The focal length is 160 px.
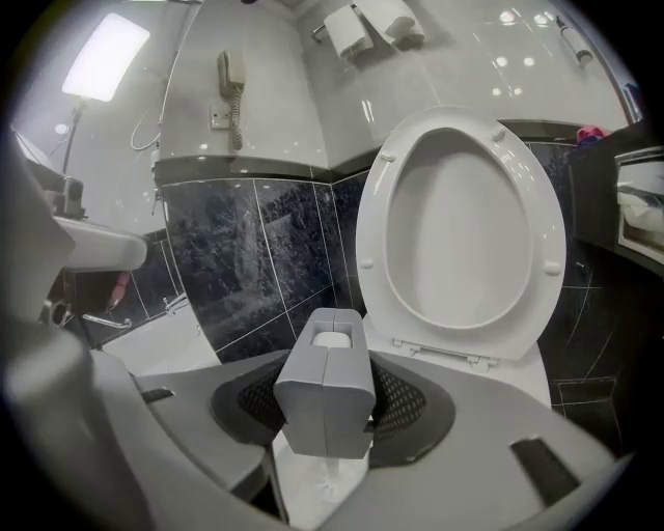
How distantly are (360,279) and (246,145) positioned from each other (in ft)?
1.527

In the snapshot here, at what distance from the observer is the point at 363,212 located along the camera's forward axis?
0.949 feet

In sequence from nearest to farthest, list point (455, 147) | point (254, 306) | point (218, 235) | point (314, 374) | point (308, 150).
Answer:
point (314, 374)
point (455, 147)
point (218, 235)
point (254, 306)
point (308, 150)

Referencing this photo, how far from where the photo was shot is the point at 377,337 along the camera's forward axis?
1.093ft

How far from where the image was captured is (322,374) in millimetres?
69

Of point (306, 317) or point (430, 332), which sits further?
point (306, 317)

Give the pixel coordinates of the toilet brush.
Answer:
(331, 470)

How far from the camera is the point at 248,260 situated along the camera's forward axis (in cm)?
37.3

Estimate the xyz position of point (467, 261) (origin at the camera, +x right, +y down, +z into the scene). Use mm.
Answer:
(218, -7, 209)

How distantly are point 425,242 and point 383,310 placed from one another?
0.146 m

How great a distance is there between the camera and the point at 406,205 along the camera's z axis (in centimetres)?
25.7

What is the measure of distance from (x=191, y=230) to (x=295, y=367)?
1.212ft

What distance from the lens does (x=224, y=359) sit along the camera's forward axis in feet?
1.029

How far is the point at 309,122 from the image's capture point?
49.2cm

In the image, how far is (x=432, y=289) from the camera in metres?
0.252

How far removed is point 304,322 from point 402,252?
1.315ft

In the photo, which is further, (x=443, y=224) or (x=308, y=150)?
(x=308, y=150)

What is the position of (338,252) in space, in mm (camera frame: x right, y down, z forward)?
(22, -58, 651)
